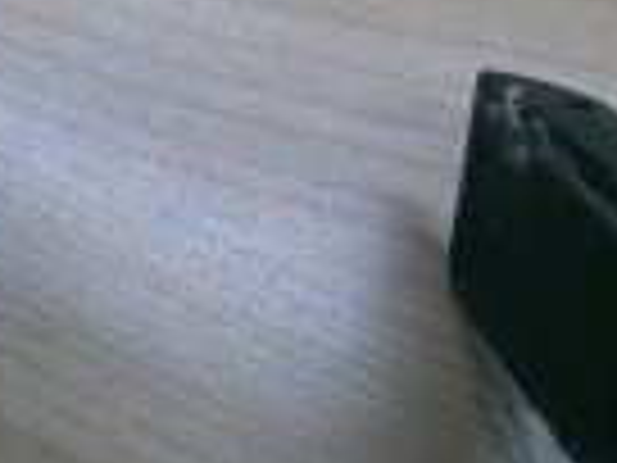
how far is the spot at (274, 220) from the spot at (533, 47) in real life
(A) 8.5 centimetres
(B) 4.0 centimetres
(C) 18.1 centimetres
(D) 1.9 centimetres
B
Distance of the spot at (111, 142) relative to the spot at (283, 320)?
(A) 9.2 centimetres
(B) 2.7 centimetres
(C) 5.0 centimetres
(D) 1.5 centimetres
B
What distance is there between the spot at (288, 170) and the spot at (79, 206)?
2.4 centimetres
